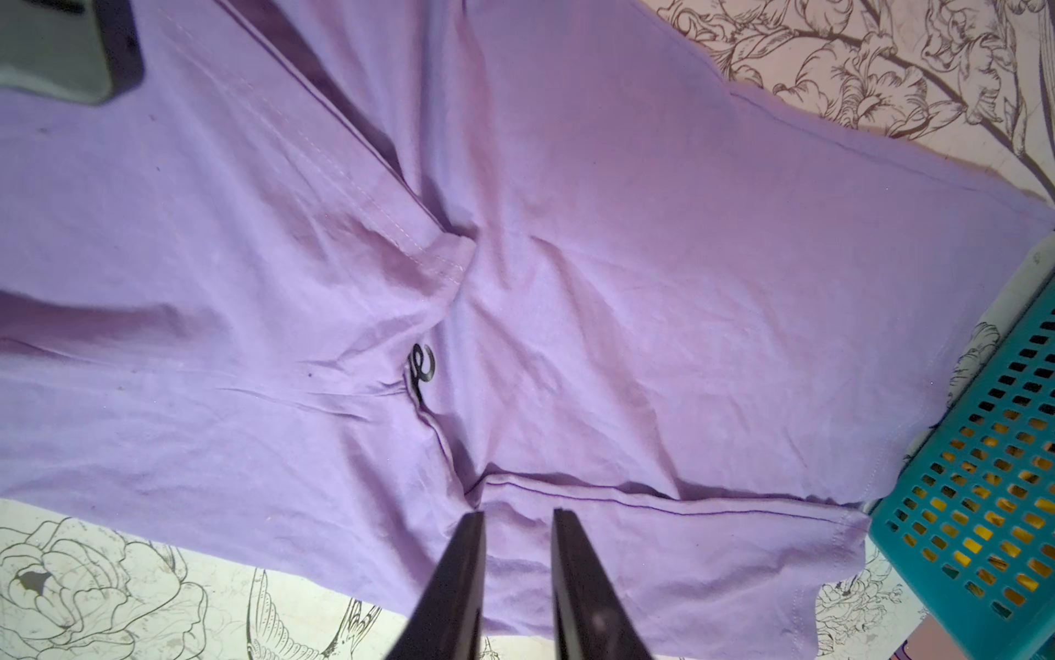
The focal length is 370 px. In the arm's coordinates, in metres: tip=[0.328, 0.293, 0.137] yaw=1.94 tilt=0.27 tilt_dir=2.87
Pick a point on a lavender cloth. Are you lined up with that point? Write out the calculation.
Lavender cloth: at (712, 312)
Going straight down, the gripper lands at: (486, 362)
Offset right in the picture ≈ 0.142 m
Offset up in the picture ≈ 0.023 m
Picture right, in the arm's axes = (cos(yaw), sin(yaw)) = (cos(1.94), sin(1.94)) = (-0.361, 0.933)
Picture up, in the arm's axes = (-sin(yaw), cos(yaw)) = (-0.933, -0.361)
Move = offset right × picture right + offset up × picture up = 0.142 × (-0.361, 0.933) + 0.023 × (-0.933, -0.361) = (-0.073, 0.124) m
Target = tip + move = (0.328, 0.293) + (-0.073, 0.124) = (0.255, 0.417) m
Length of the move = √((-0.073)² + 0.124²) = 0.144 m
Lined up (within 0.02 m)? 0.144 ≥ 0.02, so no
